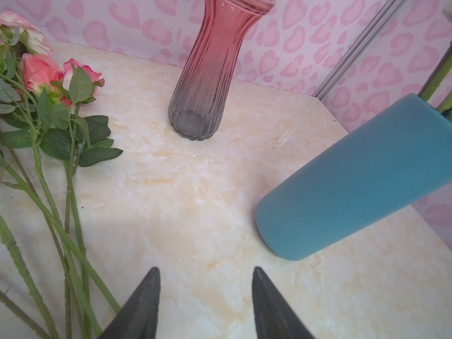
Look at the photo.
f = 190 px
Prompt: Keeping the pink rose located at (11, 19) still, would the gripper need to go left to be in line with it? (Y/N)
Response: Y

Prompt: Is the blue vase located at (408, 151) outside the sphere of radius 320 mm centered on the gripper fingertips? (Y/N)
Response: N

Prompt: Is the blue vase supposed to come closer to the camera or go farther from the camera to get to the pink rose?
Response: Farther

Prompt: The pink rose is the goal: which vertical direction on screen gets the blue vase there?
Response: Up

